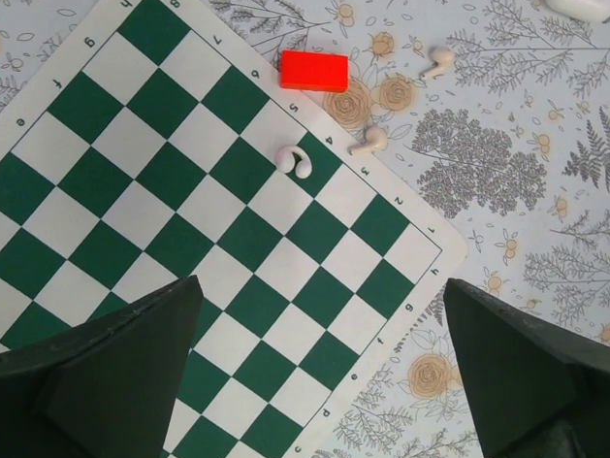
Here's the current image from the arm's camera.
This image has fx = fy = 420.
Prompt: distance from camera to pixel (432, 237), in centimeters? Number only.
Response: 34.4

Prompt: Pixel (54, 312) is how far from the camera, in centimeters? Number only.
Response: 30.7

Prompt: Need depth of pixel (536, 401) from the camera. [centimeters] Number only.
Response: 8.2

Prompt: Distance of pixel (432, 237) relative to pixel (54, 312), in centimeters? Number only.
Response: 29.4

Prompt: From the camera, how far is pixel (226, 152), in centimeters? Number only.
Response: 31.7

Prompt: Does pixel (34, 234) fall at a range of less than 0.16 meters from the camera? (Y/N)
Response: N.

